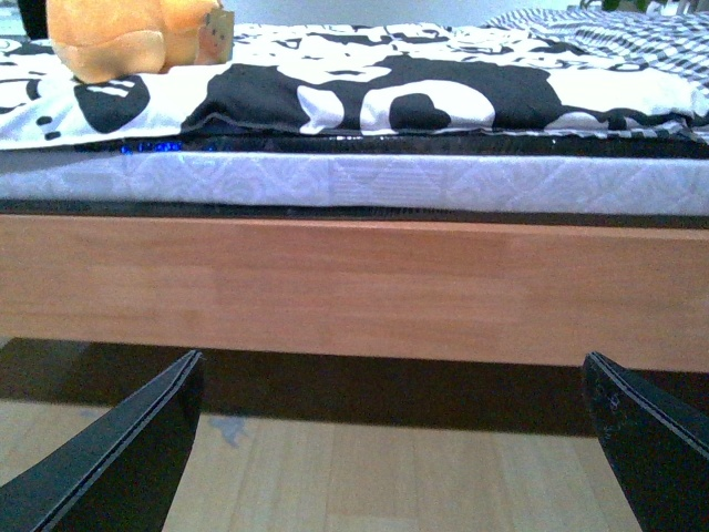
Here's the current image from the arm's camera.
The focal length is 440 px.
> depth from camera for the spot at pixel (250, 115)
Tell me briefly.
The camera sees the spot at pixel (250, 115) at a depth of 15.6 in.
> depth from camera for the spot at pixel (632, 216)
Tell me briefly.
The camera sees the spot at pixel (632, 216) at a depth of 16.7 in.
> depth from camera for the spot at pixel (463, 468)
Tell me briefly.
The camera sees the spot at pixel (463, 468) at a depth of 26.1 in.
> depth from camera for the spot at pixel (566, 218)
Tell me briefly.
The camera sees the spot at pixel (566, 218) at a depth of 16.8 in.
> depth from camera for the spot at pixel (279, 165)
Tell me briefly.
The camera sees the spot at pixel (279, 165) at a depth of 16.3 in.
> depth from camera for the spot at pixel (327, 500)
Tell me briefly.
The camera sees the spot at pixel (327, 500) at a depth of 24.4 in.
